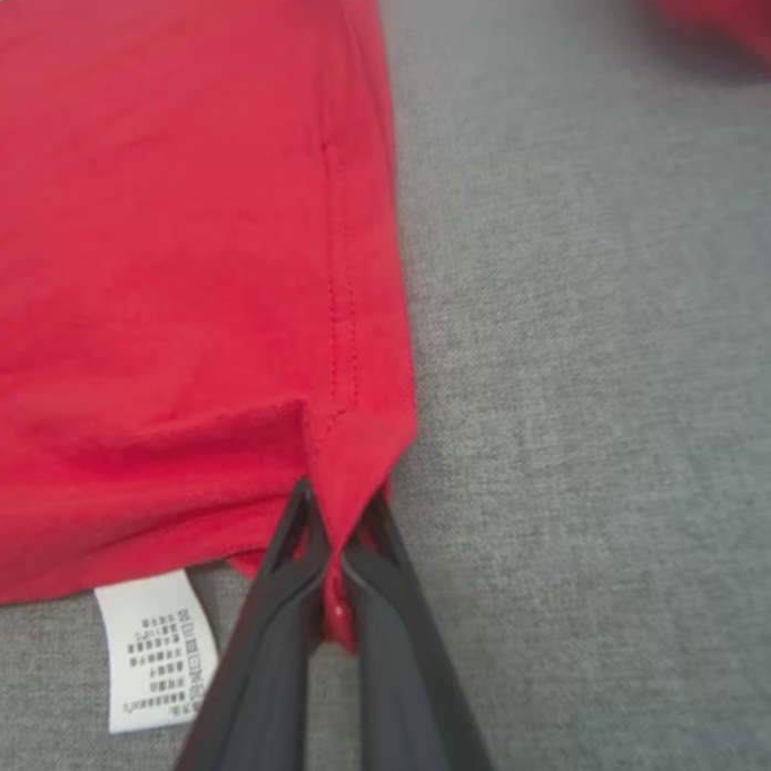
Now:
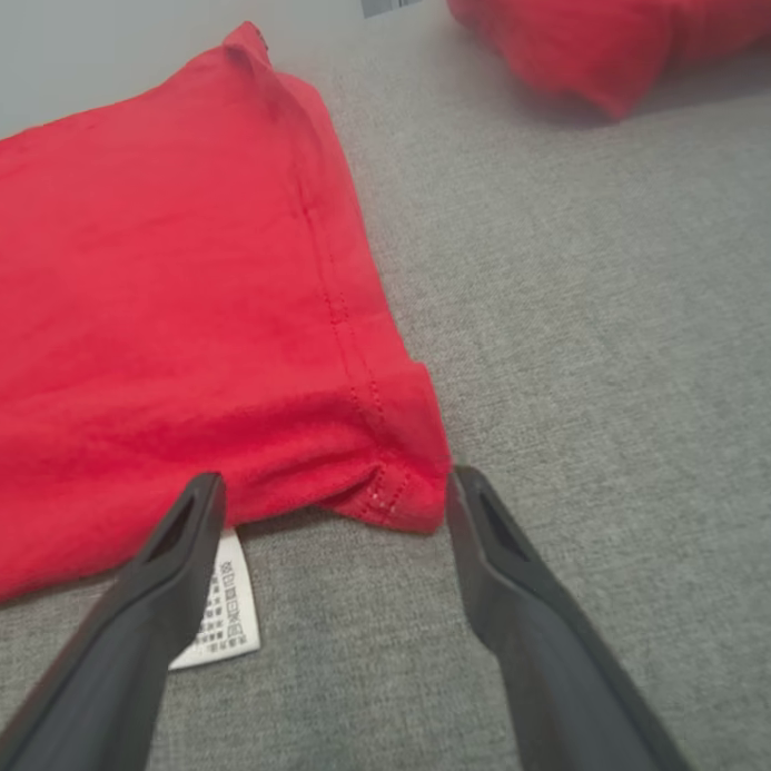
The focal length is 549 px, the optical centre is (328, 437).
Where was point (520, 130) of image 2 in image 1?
[635, 75]
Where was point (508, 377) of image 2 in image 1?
[541, 484]
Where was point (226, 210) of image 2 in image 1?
[228, 157]
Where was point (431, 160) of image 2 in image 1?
[503, 109]
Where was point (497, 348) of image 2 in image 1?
[535, 436]
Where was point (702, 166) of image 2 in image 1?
out of view
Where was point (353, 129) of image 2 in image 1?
[409, 40]
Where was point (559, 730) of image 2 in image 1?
on the gripper
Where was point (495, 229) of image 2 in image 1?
[569, 242]
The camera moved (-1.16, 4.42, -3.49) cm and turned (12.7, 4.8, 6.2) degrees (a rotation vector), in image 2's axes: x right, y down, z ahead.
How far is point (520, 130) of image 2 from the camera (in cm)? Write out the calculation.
Same point in image 1: (635, 75)
Lens distortion: too large to triangulate
Depth ≈ 20.0 cm
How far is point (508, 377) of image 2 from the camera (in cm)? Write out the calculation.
Same point in image 1: (541, 484)
Lens distortion: small
Corrected for the turn = (541, 484) rotated by (-12.7, -4.8, -6.2) degrees = (507, 586)
Disparity in y = 586 - 377 = 209 px
Pixels from centre = 586 - 437 = 149 px
Depth = (focal length · move down - pixels from centre · move ahead) / disparity = (549 · 4.42 - 149 · (-3.49)) / 209 = (2426.58 - (-520.01)) / 209 = 2946.59 / 209 = 14.1 cm
